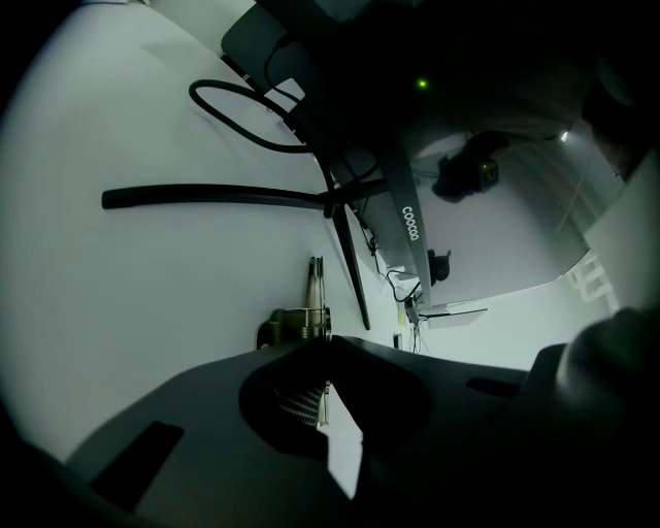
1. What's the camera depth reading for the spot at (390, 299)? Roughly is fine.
Approx. 46 cm
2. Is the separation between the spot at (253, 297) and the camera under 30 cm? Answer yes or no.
Yes
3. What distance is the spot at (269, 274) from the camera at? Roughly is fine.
Approx. 12 cm
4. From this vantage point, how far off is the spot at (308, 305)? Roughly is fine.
Approx. 14 cm
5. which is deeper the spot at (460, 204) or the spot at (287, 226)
The spot at (287, 226)
